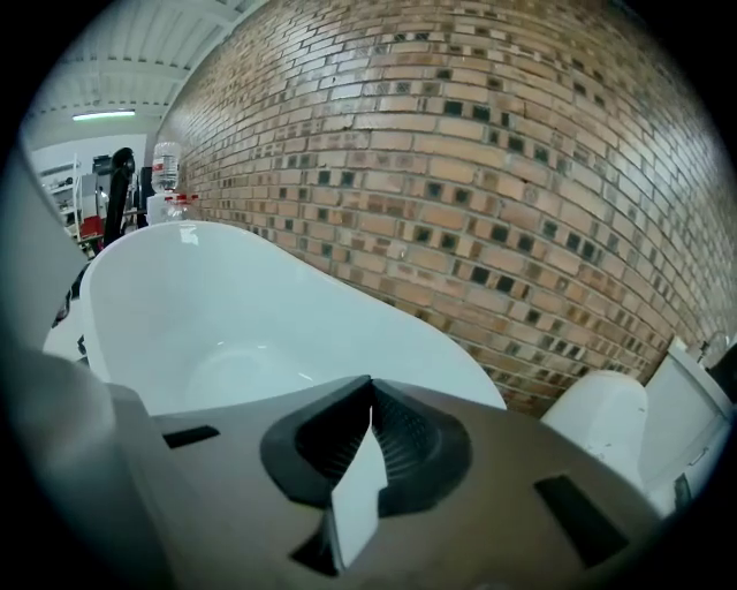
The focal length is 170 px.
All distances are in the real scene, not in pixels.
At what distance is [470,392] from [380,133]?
2.324ft

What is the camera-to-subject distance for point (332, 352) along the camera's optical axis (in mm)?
590

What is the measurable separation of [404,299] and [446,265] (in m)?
0.162

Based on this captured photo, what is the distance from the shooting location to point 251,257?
0.652 metres

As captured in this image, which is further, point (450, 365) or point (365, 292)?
point (365, 292)

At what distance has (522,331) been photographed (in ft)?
1.362

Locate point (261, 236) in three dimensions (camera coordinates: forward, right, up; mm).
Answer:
(702, -499, 249)

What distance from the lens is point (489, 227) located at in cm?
37.5

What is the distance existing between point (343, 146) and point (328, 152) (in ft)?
0.186

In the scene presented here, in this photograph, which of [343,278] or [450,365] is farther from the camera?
[343,278]

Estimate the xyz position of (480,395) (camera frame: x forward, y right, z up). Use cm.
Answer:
(30.8, 24.1, -23.0)

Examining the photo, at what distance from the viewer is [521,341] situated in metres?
0.424

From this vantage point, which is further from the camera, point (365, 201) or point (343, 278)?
point (343, 278)

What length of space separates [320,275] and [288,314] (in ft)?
0.703

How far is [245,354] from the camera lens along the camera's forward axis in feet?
2.106

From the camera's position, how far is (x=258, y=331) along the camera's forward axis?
0.684 m

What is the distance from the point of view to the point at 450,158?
0.351m
